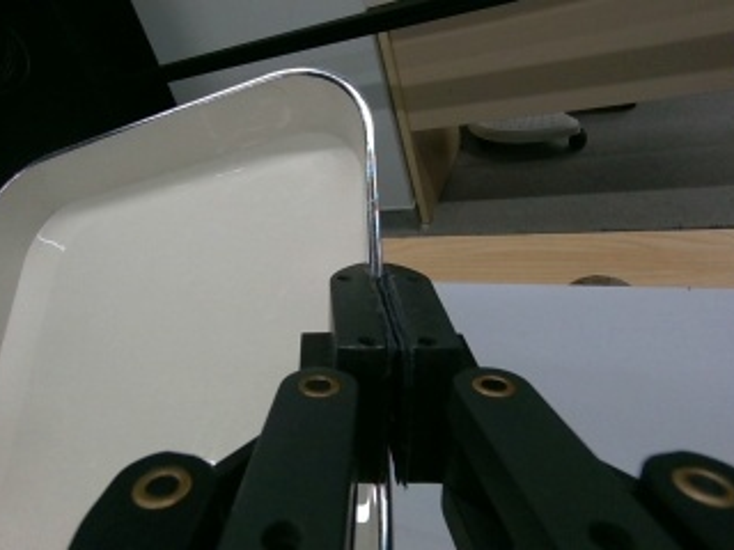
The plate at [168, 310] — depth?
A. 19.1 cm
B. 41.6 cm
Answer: A
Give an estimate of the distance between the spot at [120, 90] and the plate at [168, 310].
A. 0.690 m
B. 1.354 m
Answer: B
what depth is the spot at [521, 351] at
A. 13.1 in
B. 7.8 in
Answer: A
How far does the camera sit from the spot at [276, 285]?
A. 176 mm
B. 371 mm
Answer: A
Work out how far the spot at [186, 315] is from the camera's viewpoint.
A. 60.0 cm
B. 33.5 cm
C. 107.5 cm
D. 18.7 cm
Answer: D
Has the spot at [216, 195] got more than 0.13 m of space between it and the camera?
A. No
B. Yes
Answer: B
